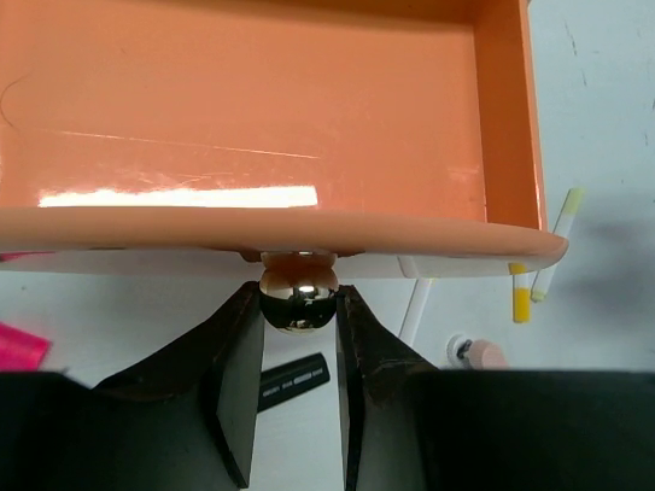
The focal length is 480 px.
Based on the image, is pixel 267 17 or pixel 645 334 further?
pixel 645 334

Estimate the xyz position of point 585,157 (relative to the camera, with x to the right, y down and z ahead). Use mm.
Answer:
(264, -90, 485)

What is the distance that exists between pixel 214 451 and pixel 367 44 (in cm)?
16.4

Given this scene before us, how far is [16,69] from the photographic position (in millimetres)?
147

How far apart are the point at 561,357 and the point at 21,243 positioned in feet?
1.557

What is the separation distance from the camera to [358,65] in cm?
18.8

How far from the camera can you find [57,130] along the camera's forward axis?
0.150 meters

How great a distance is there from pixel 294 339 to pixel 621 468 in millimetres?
335

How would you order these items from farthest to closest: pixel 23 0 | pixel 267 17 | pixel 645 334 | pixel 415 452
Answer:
pixel 645 334 > pixel 267 17 > pixel 23 0 > pixel 415 452

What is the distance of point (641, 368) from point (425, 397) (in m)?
0.569

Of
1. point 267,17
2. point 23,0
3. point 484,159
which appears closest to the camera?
point 23,0

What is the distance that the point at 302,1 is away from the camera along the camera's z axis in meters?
0.179

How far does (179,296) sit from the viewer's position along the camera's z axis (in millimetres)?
328

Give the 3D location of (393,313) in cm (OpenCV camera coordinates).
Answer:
(5.4, 5.5, 39.1)

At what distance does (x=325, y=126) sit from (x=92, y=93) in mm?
82

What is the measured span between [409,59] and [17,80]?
0.143 metres

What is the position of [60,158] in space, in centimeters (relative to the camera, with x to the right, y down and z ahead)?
(-8.6, -2.8, 15.0)

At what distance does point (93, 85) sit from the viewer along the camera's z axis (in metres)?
0.154

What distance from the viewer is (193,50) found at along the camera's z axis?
6.55 inches

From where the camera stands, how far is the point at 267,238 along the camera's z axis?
95 millimetres

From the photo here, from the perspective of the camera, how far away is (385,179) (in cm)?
18.8

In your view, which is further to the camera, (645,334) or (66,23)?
(645,334)

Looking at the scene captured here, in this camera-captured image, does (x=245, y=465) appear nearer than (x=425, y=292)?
Yes
